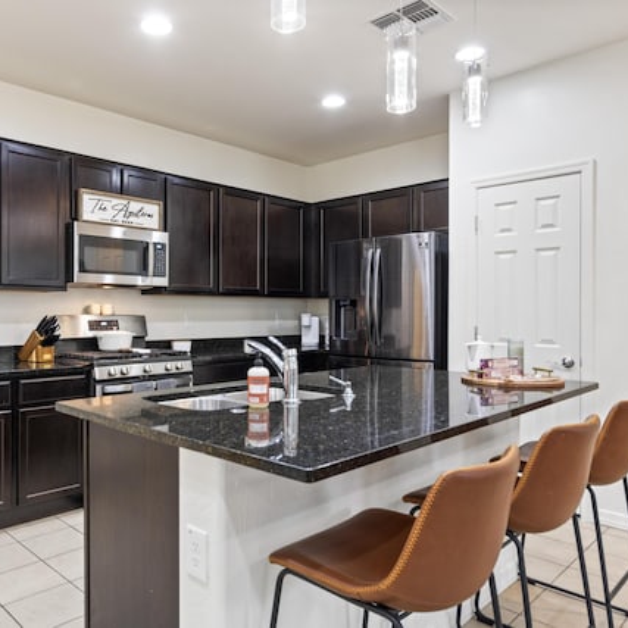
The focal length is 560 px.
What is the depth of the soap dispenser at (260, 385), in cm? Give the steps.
Endpoints: (258, 356), (258, 408)
Physical size ≈ 16.8 cm
Size in the image = 408 - 356 = 52 px
Distance from the camera = focal length * physical size / size in the image = 560 * 16.8 / 52 = 180.9 cm
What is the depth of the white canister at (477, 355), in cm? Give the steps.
Endpoints: (478, 338), (478, 370)
Physical size ≈ 15.0 cm
Size in the image = 370 - 338 = 32 px
Distance from the camera = focal length * physical size / size in the image = 560 * 15.0 / 32 = 262.5 cm
